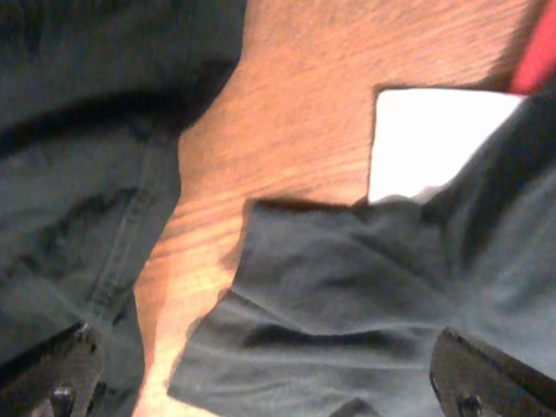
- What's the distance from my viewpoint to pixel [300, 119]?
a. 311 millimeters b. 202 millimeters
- b
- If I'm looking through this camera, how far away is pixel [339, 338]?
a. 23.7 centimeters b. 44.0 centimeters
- a
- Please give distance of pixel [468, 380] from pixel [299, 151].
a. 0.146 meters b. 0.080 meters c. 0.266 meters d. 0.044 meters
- a
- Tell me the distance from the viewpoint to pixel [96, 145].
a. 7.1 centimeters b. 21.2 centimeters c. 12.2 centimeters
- b
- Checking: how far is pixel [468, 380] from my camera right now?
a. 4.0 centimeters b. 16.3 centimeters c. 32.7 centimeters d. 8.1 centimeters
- d
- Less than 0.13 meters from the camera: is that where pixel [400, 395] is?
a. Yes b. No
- b
